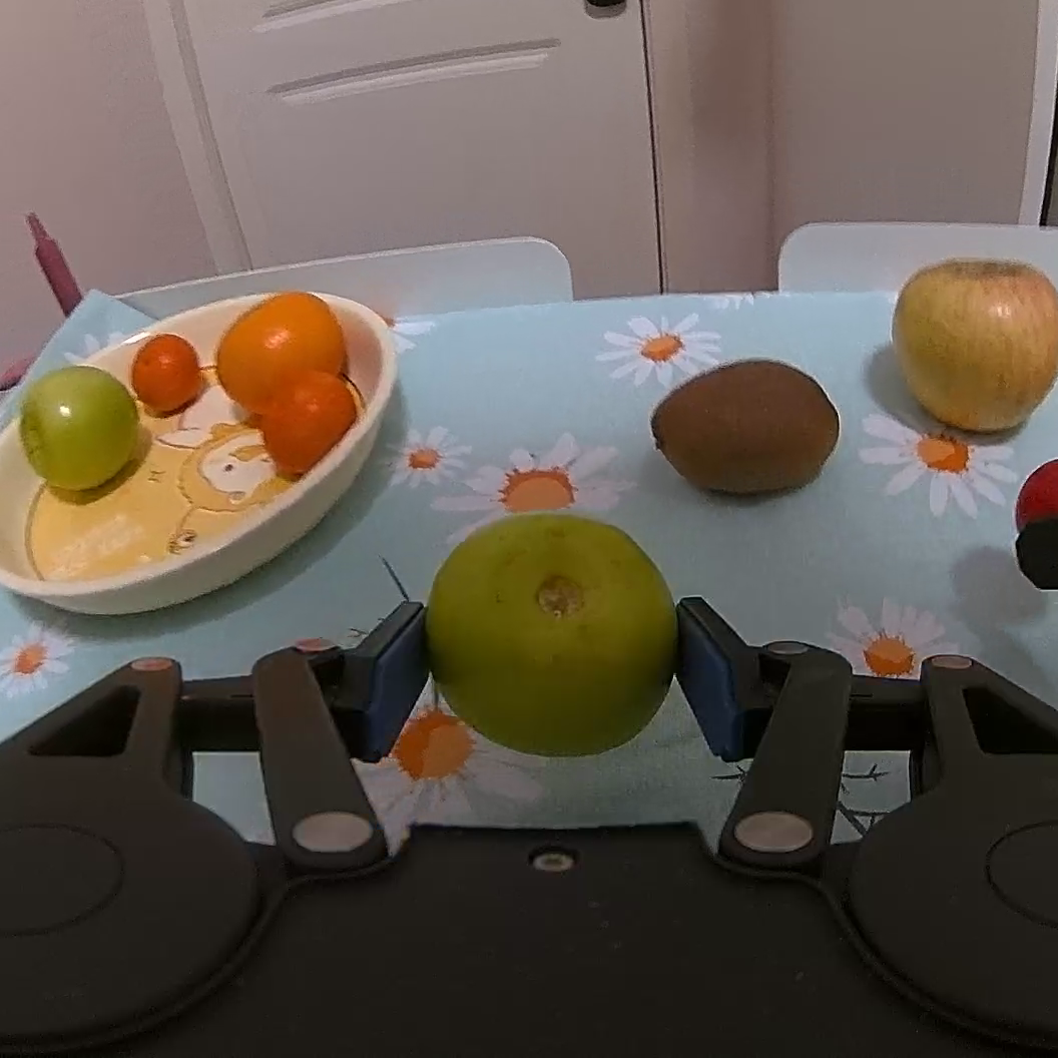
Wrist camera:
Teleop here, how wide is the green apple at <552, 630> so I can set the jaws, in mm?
45mm
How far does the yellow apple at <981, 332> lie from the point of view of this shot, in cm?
22.4cm
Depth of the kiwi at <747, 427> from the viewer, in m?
0.230m
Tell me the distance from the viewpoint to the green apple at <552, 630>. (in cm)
12.5cm
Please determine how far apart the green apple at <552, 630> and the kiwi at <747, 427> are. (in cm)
12.7cm
